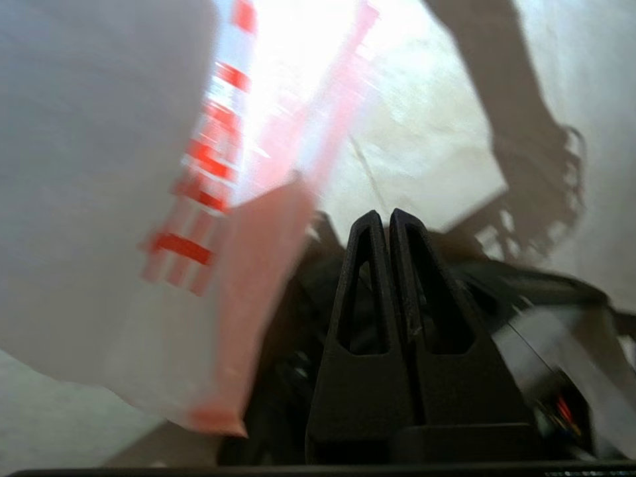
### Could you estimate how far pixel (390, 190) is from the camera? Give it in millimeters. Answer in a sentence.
The camera sees pixel (390, 190) at a depth of 546 mm.

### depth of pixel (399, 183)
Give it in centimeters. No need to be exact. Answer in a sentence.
The camera sees pixel (399, 183) at a depth of 54 cm.

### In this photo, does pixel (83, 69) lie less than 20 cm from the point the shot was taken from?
No

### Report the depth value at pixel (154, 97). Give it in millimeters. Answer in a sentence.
Pixel (154, 97) has a depth from the camera of 396 mm.

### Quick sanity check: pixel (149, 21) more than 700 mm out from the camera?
No

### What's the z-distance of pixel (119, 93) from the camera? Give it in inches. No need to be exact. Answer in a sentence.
From where the picture was taken, pixel (119, 93) is about 15 in away.

